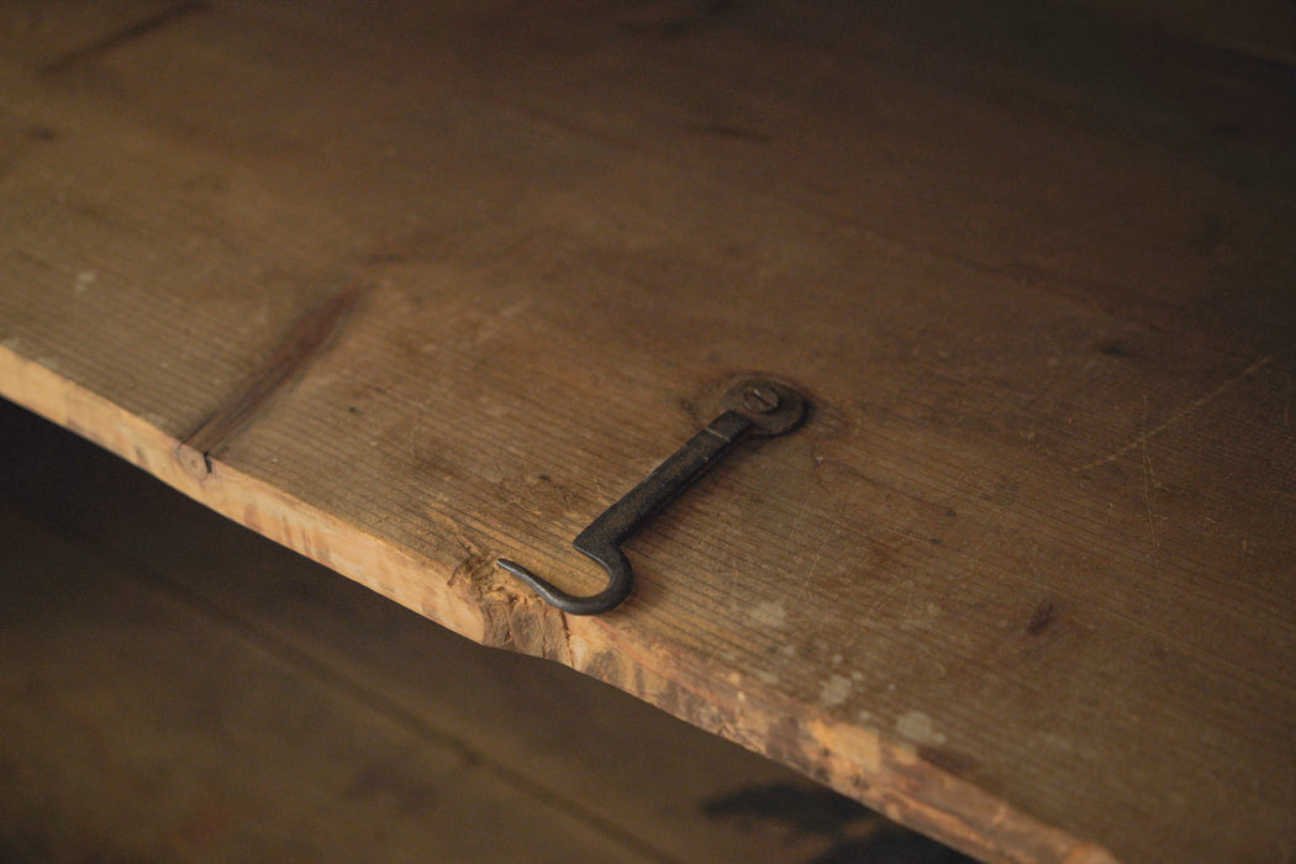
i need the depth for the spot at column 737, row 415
454 millimeters
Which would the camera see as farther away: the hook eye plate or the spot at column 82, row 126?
the spot at column 82, row 126
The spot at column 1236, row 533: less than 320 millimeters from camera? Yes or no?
no
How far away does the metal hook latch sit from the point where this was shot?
432 millimeters
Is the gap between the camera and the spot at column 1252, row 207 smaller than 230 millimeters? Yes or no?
no
